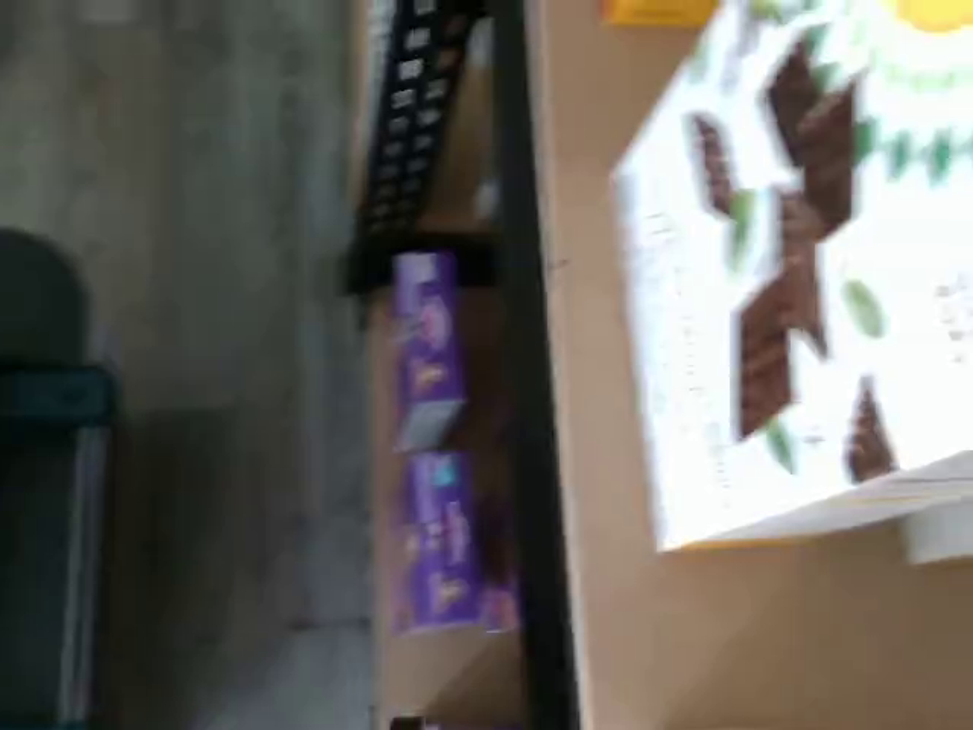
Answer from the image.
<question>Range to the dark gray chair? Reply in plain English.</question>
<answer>Approximately 0.633 m.</answer>
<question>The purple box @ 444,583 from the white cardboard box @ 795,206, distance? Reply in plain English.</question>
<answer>~0.565 m</answer>
